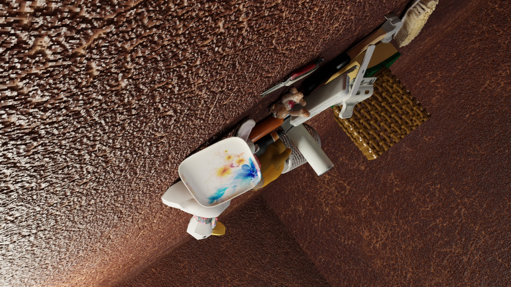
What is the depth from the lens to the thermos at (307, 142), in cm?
128.2
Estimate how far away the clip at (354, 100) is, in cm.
112.0
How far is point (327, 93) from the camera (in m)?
1.038
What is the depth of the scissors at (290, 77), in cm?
87.3
